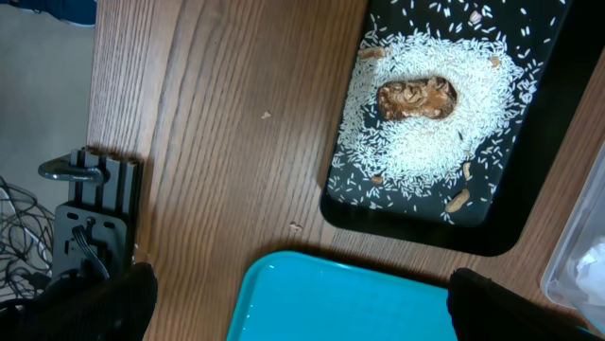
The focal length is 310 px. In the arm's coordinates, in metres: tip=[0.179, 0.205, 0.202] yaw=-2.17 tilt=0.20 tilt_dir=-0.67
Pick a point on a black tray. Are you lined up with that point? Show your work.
Black tray: at (539, 142)
Where the gripper would land: (300, 150)
Error right in the image ≈ 0.219 m
Error up in the image ≈ 0.011 m
Image right, in the arm's axes = (cos(yaw), sin(yaw)) = (cos(-2.17), sin(-2.17)) = (-0.564, -0.826)
Image up, in the arm's axes = (-sin(yaw), cos(yaw)) = (0.826, -0.564)
Move = error right · image right + error up · image up = 0.219 · (-0.564, -0.826) + 0.011 · (0.826, -0.564) = (-0.114, -0.187) m
Goal = tip + move = (0.179, 0.205) + (-0.114, -0.187) = (0.065, 0.018) m
Length of the move = √((-0.114)² + (-0.187)²) = 0.219 m
Lined up (within 0.02 m)? 0.219 ≥ 0.02, so no
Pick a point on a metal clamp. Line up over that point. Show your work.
Metal clamp: at (71, 170)
Where the gripper would land: (300, 150)
Error right in the image ≈ -0.213 m
Error up in the image ≈ -0.017 m
Image right, in the arm's axes = (cos(yaw), sin(yaw)) = (cos(-2.17), sin(-2.17)) = (-0.564, -0.826)
Image up, in the arm's axes = (-sin(yaw), cos(yaw)) = (0.826, -0.564)
Move = error right · image right + error up · image up = -0.213 · (-0.564, -0.826) + (-0.017) · (0.826, -0.564) = (0.106, 0.186) m
Goal = tip + move = (0.179, 0.205) + (0.106, 0.186) = (0.285, 0.391) m
Length of the move = √(0.106² + 0.186²) = 0.214 m
Lined up to begin with (within 0.02 m)? 0.214 ≥ 0.02, so no
